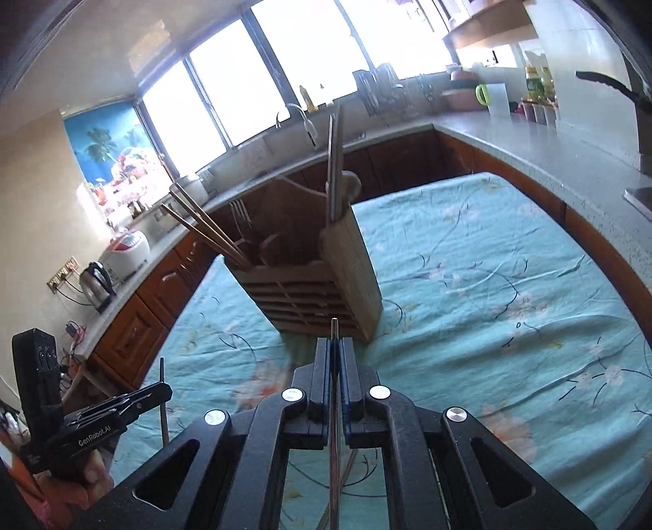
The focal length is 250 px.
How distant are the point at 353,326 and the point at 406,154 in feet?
3.589

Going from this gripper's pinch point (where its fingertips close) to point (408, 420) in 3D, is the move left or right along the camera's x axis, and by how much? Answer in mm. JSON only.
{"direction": "right", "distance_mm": 21}

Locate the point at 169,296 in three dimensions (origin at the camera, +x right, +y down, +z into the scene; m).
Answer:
(-0.821, 0.083, 1.087)

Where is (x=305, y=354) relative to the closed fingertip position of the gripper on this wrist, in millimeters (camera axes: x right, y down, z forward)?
(-33, 54, 167)

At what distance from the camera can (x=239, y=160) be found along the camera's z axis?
169.6 cm

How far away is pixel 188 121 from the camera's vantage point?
1.639 meters

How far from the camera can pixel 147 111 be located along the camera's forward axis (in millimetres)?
1517

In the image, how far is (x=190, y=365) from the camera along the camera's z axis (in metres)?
0.360

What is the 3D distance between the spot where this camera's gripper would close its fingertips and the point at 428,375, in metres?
0.135

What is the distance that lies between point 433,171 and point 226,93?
174.1 centimetres

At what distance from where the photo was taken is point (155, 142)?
1705 mm

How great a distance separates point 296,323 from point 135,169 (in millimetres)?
2261

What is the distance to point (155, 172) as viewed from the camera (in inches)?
68.11

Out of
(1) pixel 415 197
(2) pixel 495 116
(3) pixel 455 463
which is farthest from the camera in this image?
(2) pixel 495 116

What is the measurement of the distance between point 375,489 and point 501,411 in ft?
0.397

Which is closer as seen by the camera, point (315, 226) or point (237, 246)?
point (315, 226)

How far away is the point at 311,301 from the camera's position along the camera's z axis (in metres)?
0.259

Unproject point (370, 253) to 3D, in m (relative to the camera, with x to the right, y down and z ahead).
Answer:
(0.064, -0.043, 0.404)

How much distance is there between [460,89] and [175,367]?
1743mm

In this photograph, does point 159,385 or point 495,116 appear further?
point 495,116

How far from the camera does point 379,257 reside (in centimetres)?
38.8

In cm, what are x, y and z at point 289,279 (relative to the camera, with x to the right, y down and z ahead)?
(-4.2, 0.0, 24.8)

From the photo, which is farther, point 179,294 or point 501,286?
point 179,294

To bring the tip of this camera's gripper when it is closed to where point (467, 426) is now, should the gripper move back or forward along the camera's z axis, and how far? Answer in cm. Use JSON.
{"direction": "back", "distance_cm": 7.4}

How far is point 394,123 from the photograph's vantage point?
1.244 metres

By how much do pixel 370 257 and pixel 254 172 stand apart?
1.679 meters

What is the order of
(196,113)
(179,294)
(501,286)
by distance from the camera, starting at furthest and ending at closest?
1. (196,113)
2. (179,294)
3. (501,286)
